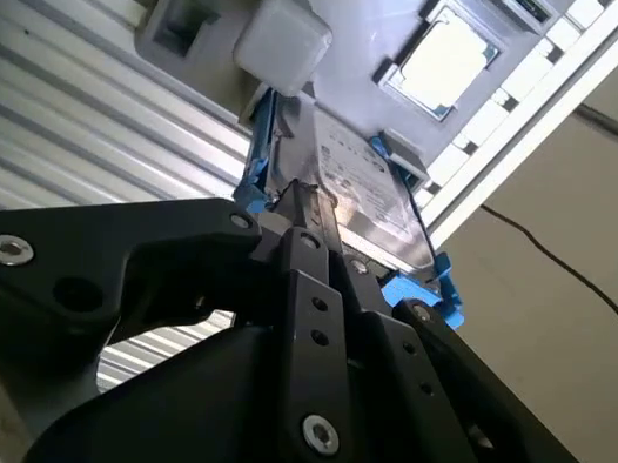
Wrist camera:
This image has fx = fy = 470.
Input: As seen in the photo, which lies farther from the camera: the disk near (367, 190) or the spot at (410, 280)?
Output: The disk near (367, 190) is the more distant one.
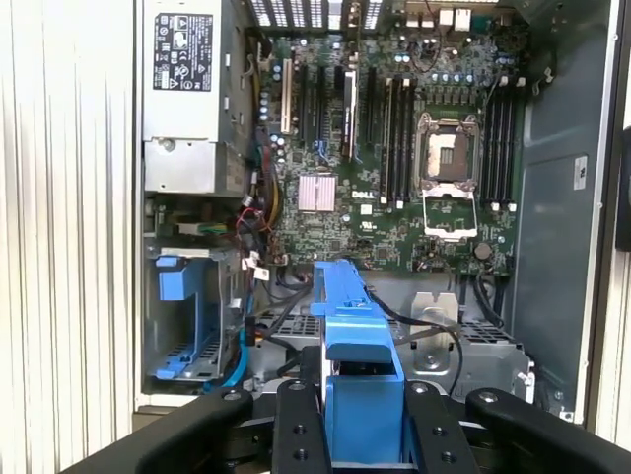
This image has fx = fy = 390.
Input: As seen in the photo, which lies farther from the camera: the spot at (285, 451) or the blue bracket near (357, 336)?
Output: The blue bracket near (357, 336) is the more distant one.
